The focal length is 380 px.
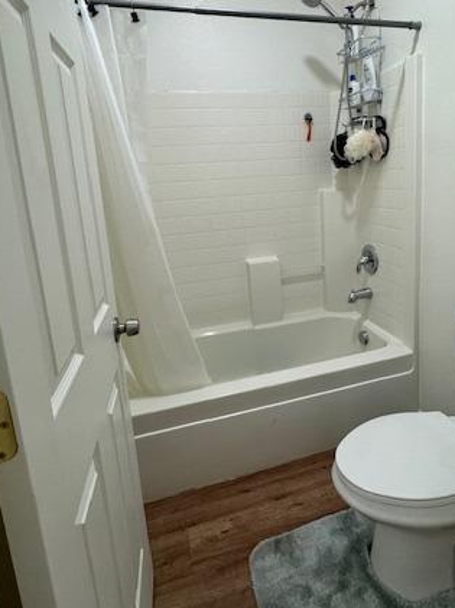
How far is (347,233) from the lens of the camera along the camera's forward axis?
2.22m

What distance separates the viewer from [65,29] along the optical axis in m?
0.77

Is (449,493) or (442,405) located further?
(442,405)

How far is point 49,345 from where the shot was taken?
597 millimetres

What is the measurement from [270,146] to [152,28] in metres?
0.87

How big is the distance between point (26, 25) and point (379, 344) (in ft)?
6.41

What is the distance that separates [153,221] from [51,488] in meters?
1.20

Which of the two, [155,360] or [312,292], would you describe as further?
[312,292]

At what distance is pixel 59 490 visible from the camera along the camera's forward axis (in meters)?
0.57

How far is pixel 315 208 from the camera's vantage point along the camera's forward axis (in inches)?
88.2

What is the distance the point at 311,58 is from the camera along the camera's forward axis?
1979mm

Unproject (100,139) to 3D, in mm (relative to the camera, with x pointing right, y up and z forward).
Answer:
(-489, 647, 1450)

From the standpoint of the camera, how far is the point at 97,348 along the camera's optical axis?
867 millimetres

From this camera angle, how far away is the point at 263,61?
1.95 metres

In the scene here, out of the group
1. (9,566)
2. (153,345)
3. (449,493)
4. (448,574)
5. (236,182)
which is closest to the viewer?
(9,566)

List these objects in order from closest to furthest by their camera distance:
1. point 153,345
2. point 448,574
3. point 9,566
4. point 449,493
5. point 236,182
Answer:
point 9,566, point 449,493, point 448,574, point 153,345, point 236,182

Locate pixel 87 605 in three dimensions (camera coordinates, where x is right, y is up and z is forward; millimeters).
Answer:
(-202, -439, 678)

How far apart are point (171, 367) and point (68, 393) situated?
1.11m

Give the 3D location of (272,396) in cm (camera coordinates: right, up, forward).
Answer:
(20, -38, 171)

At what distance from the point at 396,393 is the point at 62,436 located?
1.64 metres

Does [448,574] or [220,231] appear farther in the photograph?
[220,231]

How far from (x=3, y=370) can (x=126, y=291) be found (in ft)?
4.02

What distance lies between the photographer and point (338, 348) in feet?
7.87
